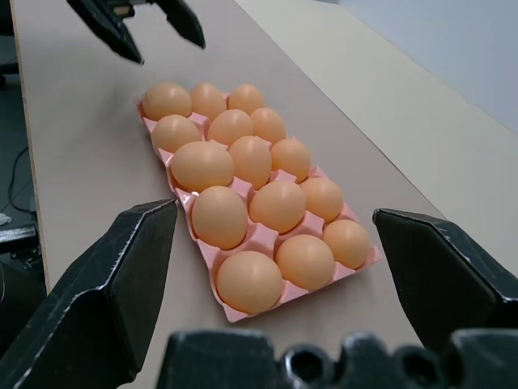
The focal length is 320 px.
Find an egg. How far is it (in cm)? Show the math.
Position in the image: (248, 279)
Edges: (220, 297), (278, 268)
Size in pixels = √((278 - 220)² + (297 - 268)²) = 65 px
Physical size ≈ 4.1 cm
Distance from the camera = focal length · physical size / size in pixels = 320 · 4.1 / 65 = 20.2 cm
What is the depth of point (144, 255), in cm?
7.2
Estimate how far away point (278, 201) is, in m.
0.239
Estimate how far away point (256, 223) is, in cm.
23.6
